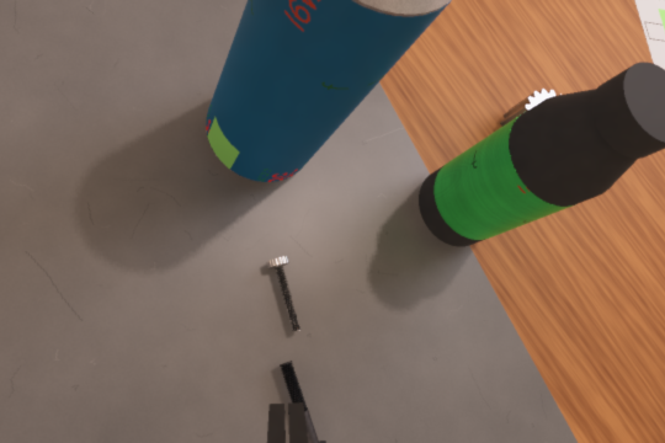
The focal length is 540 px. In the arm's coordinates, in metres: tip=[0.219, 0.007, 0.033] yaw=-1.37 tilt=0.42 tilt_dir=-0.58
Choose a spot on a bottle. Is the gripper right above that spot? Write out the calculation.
Bottle: at (556, 155)
Where the gripper would land: (235, 413)
Gap right in the picture ≈ 0.101 m
Gap up in the picture ≈ 0.089 m
Picture right, in the arm's axes = (cos(yaw), sin(yaw)) = (cos(-1.37), sin(-1.37)) = (0.199, -0.980)
Picture up, in the arm's axes = (-sin(yaw), cos(yaw)) = (0.980, 0.199)
Move = gap right × picture right + gap up × picture up = 0.101 × (0.199, -0.980) + 0.089 × (0.980, 0.199) = (0.107, -0.081) m
Goal = tip + move = (0.219, 0.007) + (0.107, -0.081) = (0.326, -0.074) m
Length of the move = √(0.107² + (-0.081)²) = 0.134 m
Lined up (within 0.02 m)? 0.134 ≥ 0.02, so no
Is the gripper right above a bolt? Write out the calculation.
Bolt: at (298, 396)
Where the gripper would land: (235, 413)
Gap right in the picture ≈ 0.025 m
Gap up in the picture ≈ 0.006 m
Picture right, in the arm's axes = (cos(yaw), sin(yaw)) = (cos(-1.37), sin(-1.37)) = (0.199, -0.980)
Picture up, in the arm's axes = (-sin(yaw), cos(yaw)) = (0.980, 0.199)
Move = gap right × picture right + gap up × picture up = 0.025 × (0.199, -0.980) + 0.006 × (0.980, 0.199) = (0.011, -0.023) m
Goal = tip + move = (0.219, 0.007) + (0.011, -0.023) = (0.230, -0.016) m
Length of the move = √(0.011² + (-0.023)²) = 0.025 m
Lined up (within 0.02 m)? 0.025 ≥ 0.02, so no
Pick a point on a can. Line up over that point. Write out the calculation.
Can: at (303, 76)
Where the gripper would land: (235, 413)
Gap right in the picture ≈ 0.002 m
Gap up in the picture ≈ 0.104 m
Picture right, in the arm's axes = (cos(yaw), sin(yaw)) = (cos(-1.37), sin(-1.37)) = (0.199, -0.980)
Picture up, in the arm's axes = (-sin(yaw), cos(yaw)) = (0.980, 0.199)
Move = gap right × picture right + gap up × picture up = 0.002 × (0.199, -0.980) + 0.104 × (0.980, 0.199) = (0.102, 0.019) m
Goal = tip + move = (0.219, 0.007) + (0.102, 0.019) = (0.321, 0.026) m
Length of the move = √(0.102² + 0.019²) = 0.104 m
Already lined up (within 0.02 m)? 0.104 ≥ 0.02, so no
